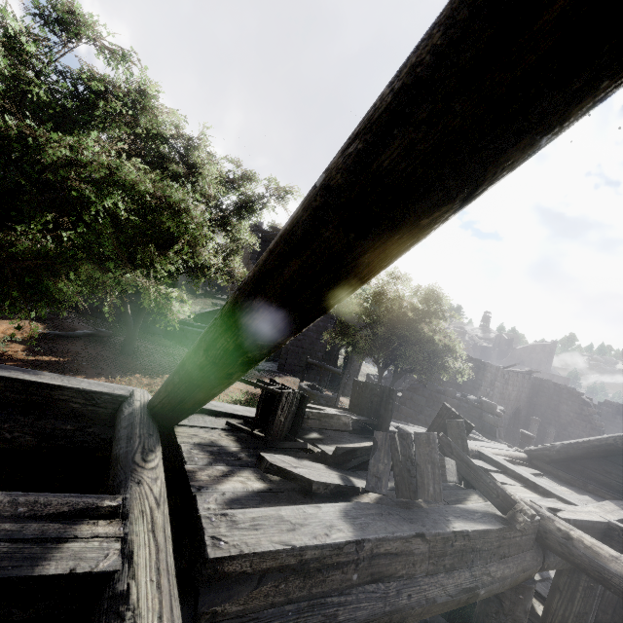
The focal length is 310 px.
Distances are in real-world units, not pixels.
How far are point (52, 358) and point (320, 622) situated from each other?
1053 centimetres

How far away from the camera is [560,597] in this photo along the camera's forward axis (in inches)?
197

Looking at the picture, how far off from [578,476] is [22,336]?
52.9 feet

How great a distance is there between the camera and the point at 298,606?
2.14 metres

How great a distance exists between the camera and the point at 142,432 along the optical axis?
2.86m

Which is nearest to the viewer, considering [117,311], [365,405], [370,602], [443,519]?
[370,602]

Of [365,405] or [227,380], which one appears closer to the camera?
[227,380]

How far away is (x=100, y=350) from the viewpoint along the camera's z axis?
1063 cm

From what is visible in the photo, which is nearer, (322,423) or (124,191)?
(322,423)

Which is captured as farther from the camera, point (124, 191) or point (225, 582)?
point (124, 191)

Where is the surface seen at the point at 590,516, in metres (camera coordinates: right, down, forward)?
(4.33, 3.18, 4.84)

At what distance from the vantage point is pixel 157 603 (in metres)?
1.44

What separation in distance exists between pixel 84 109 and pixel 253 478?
6.87 meters

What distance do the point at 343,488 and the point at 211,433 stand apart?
163cm

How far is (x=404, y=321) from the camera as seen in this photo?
14.2 meters

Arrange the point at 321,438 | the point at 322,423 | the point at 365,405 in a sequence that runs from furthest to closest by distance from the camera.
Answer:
the point at 365,405 > the point at 321,438 > the point at 322,423

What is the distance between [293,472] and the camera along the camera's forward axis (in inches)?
110

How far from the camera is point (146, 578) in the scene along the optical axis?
153 cm

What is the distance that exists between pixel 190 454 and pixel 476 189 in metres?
3.27

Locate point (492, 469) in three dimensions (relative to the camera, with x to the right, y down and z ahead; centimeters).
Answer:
(355, 311, 612)

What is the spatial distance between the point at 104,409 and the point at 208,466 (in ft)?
5.28

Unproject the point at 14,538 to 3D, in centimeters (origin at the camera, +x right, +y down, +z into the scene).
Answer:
(-148, 113, 155)

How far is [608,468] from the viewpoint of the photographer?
7.00m
